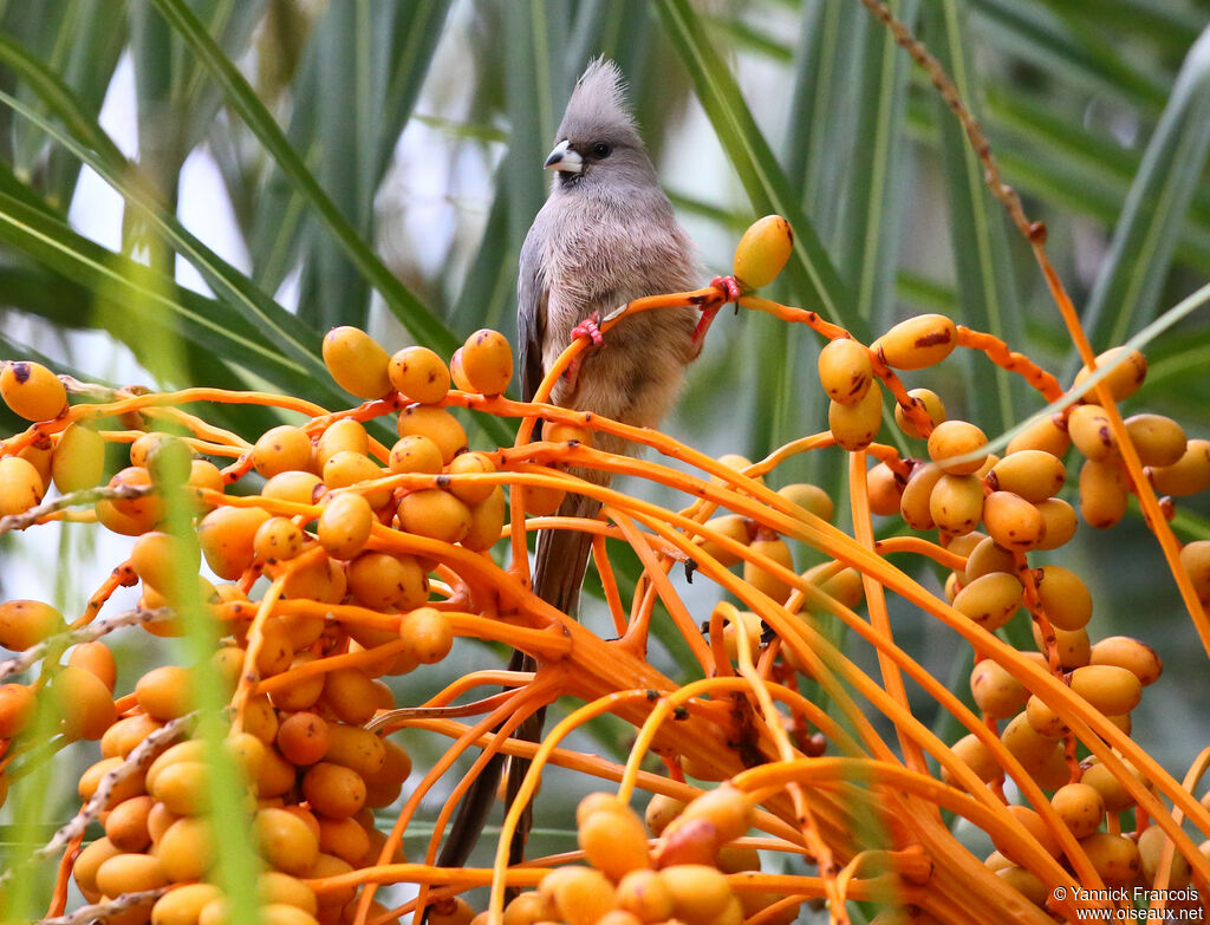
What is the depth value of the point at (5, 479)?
Roughly 84.5 cm.
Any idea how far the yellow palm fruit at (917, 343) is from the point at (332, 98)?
I get 47.2 cm.
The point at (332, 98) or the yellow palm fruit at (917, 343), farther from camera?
I'd go with the point at (332, 98).
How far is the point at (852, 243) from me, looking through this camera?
That's 116.1 cm.
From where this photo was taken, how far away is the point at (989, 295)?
The point at (989, 295) sits about 112.8 cm away.
